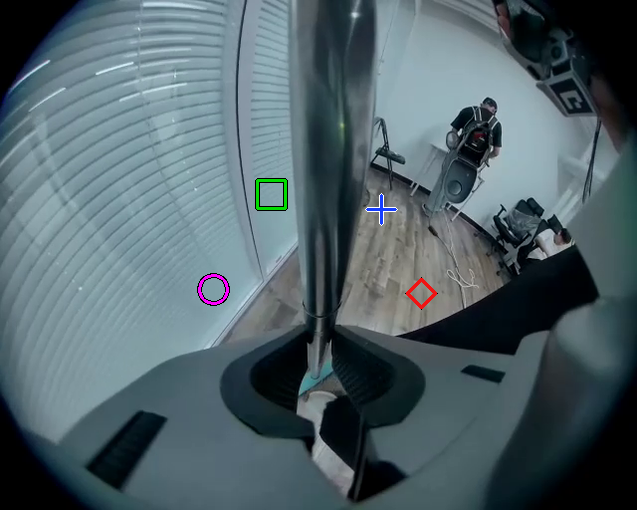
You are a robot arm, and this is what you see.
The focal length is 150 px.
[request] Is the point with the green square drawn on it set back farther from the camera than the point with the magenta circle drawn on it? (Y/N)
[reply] Y.
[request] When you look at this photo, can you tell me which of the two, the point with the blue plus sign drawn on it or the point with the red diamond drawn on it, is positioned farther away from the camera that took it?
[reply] The point with the blue plus sign drawn on it.
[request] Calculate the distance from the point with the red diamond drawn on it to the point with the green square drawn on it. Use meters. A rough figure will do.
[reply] 0.97 meters.
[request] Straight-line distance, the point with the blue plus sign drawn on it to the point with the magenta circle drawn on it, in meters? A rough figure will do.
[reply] 1.36 meters.
